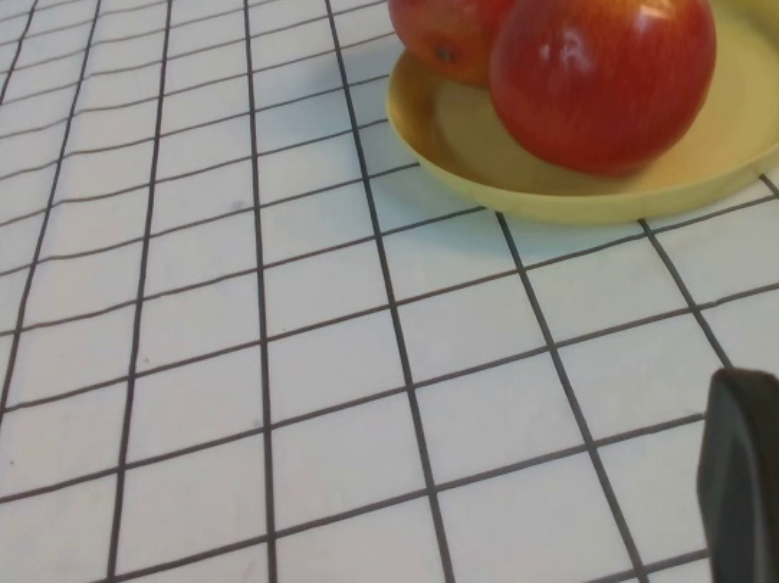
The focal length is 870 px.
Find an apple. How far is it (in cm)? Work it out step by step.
Pixel: (605, 52)
Opposite edges: (504, 24), (706, 91)
Size in the image = √((706 - 504)² + (91 - 24)²) = 213 px
Physical size ≈ 7.5 cm
Depth = focal length × physical size / size in the image = 870 × 7.5 / 213 = 30.6 cm
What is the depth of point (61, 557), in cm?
26.3
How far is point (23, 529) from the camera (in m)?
0.274
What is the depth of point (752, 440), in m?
0.091
